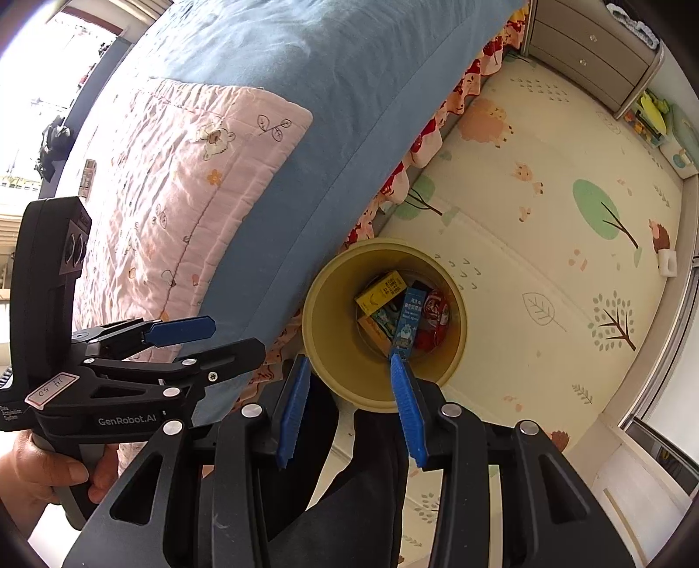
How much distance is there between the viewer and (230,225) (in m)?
0.26

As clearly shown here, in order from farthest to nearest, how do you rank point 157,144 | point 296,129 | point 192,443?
point 157,144 → point 296,129 → point 192,443

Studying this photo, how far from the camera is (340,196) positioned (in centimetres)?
39.8

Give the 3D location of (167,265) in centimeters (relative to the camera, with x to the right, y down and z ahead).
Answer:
(-21.3, -3.3, 26.4)

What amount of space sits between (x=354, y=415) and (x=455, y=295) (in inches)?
18.16

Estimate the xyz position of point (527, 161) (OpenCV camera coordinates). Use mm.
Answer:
(498, -366, 555)

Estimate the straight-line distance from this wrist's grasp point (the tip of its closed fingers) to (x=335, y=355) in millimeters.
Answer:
418

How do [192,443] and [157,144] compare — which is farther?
[157,144]

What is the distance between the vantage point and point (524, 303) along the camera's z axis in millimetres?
574

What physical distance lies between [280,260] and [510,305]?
1.816 ft

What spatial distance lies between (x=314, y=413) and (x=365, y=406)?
280mm

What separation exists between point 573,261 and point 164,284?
86.3 cm

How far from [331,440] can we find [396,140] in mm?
743

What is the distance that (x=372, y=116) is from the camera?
12.45 inches

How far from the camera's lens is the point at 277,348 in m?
0.68

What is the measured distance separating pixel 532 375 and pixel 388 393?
0.42 m

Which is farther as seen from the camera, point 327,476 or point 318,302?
point 327,476

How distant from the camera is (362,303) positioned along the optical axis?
621 mm

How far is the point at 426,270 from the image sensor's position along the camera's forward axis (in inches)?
21.36

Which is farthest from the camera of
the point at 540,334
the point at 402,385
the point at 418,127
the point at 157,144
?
the point at 540,334

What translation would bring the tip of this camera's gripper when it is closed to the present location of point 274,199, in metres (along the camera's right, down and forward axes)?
(-0.089, -0.150, 0.171)

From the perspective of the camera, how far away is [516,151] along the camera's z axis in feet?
1.85

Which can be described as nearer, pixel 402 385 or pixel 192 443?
pixel 192 443

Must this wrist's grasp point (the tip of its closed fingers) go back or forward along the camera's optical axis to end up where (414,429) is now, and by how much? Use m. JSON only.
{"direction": "back", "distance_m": 0.053}

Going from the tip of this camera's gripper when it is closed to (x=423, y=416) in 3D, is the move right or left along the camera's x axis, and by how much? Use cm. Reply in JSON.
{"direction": "right", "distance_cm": 2.3}

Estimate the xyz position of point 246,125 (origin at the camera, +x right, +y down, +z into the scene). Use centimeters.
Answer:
(-10.4, -17.3, 22.2)

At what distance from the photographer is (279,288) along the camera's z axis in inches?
17.34
